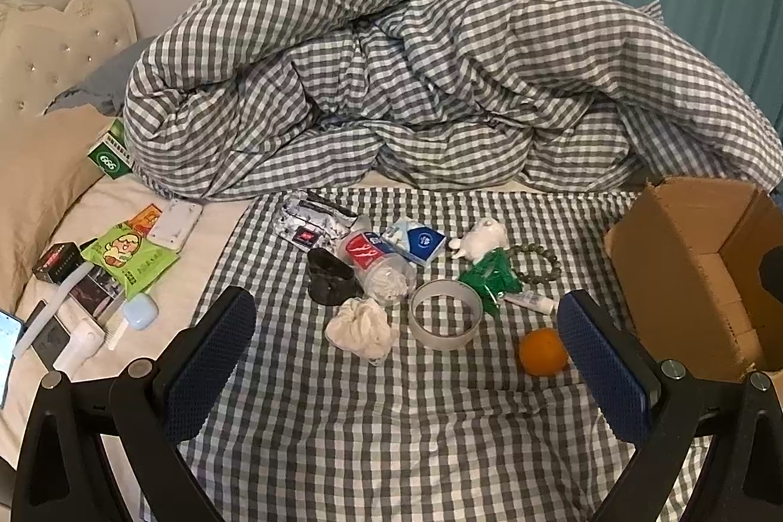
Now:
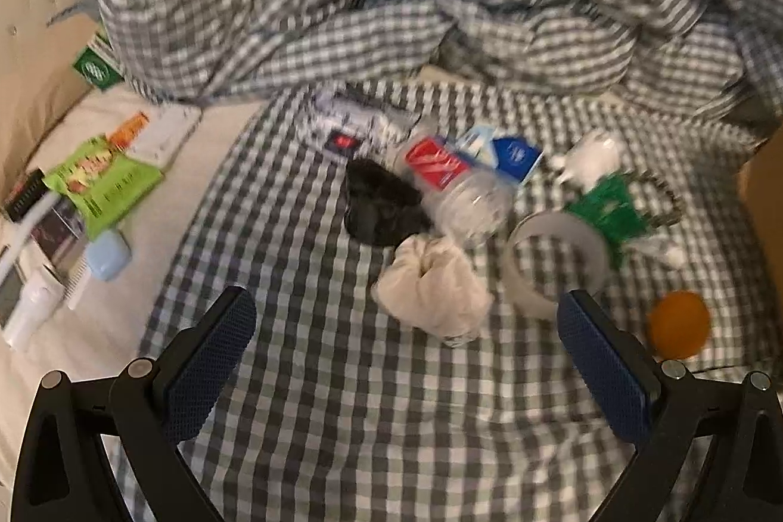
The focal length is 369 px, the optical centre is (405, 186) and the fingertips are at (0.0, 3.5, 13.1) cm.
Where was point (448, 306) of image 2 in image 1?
[368, 339]
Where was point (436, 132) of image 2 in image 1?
[370, 227]
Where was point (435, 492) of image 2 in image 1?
[364, 451]
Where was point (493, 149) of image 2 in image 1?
[408, 238]
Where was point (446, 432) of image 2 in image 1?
[370, 415]
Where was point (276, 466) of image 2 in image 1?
[266, 439]
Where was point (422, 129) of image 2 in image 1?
[358, 226]
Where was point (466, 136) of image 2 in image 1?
[390, 229]
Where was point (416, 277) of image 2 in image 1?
[350, 322]
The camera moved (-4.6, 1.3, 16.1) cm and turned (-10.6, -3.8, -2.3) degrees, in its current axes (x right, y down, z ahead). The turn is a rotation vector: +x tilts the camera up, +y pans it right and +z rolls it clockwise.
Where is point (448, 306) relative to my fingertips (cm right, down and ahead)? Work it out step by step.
Match in image 1: (368, 339)
Lens distortion: too large to triangulate
Depth by eye ≈ 22.3 cm
Right of the camera ≈ 2.7 cm
Down from the camera ≈ 7.6 cm
From the fingertips = (right, down, depth) - fingertips = (2.7, 7.6, 22.3) - (0.0, 3.5, 13.1) = (2.7, 4.1, 9.2) cm
Between the fingers? no
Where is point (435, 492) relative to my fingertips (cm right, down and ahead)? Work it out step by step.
Match in image 1: (364, 451)
Lens distortion: noticeable, but triangulation still works here
Corrected for the turn = (364, 451) rotated by (10.6, 3.8, 2.3) degrees = (383, 357)
Parallax in y = 357 - 492 = -135 px
Pixels from centre = 357 - 186 = 171 px
Depth = (focal length × move down - pixels from centre × move ahead) / parallax = (369 × 1.3 - 171 × 16.1) / (-135) = (479.7 - 2753.1) / (-135) = -2273.4 / (-135) = 16.8 cm
Right of the camera ≈ 1.9 cm
Down from the camera ≈ 18.9 cm
From the fingertips = (right, down, depth) - fingertips = (1.9, 18.9, 16.8) - (0.0, 3.5, 13.1) = (1.9, 15.4, 3.7) cm
Between the fingers? no
